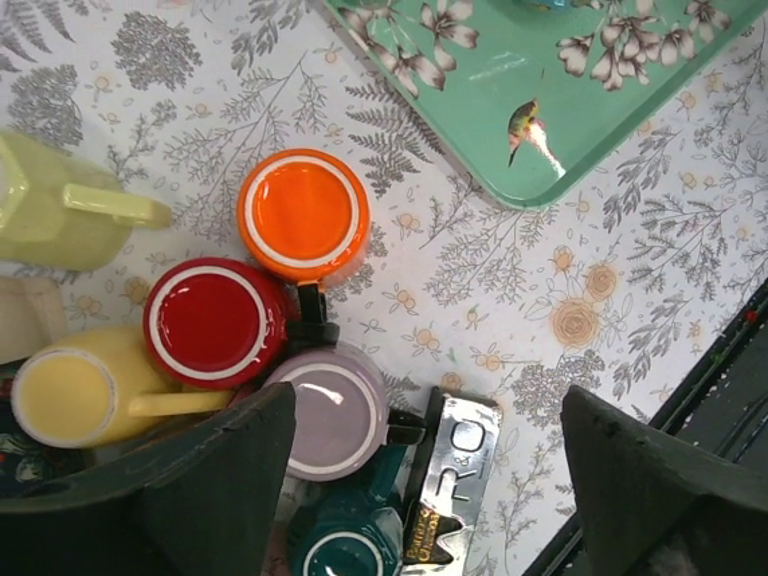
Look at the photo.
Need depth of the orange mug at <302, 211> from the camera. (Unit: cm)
Approximately 33 centimetres.

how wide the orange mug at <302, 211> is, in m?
Approximately 0.08 metres.

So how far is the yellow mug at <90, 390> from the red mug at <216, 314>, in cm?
Approximately 8 centimetres.

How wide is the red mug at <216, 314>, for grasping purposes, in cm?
Approximately 8 centimetres.

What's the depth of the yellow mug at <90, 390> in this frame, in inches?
Approximately 12 inches.

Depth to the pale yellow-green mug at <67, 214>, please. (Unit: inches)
Approximately 12 inches.

